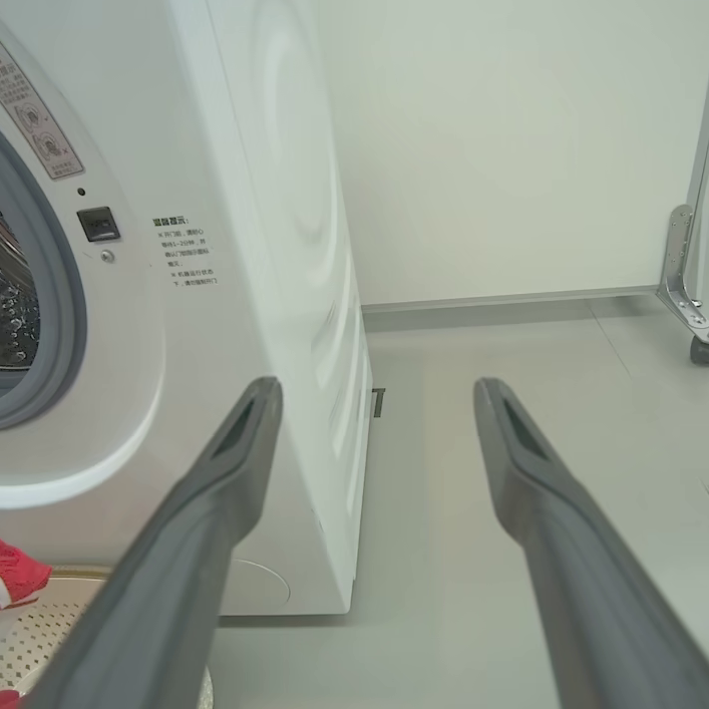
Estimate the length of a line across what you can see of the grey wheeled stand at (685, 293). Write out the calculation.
Physical span ≈ 25.1 cm
Edges: (668, 224), (704, 364)
Span in pixels = √((704 − 668)² + (364 − 224)²) = 145 px
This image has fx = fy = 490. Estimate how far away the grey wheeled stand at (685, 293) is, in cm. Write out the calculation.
Distance = focal length × physical span / span in pixels = 490 × 25.1 / 145 = 84.8 cm
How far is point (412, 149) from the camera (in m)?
0.825
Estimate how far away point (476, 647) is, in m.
0.494
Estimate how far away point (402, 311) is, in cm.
111.3
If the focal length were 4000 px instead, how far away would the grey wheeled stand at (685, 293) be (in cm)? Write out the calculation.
Distance = focal length × physical span / span in pixels = 4000 × 25.1 / 145 = 692.4 cm
